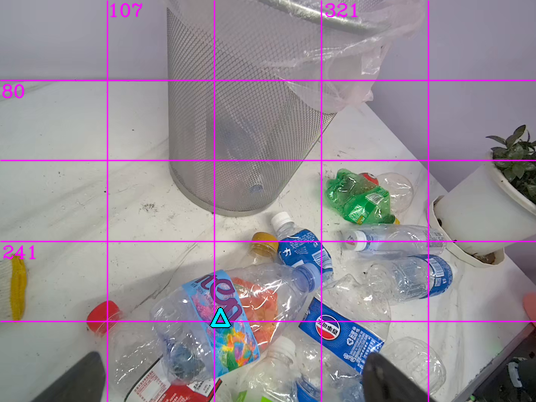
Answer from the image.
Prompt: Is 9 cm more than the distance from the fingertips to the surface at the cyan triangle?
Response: no

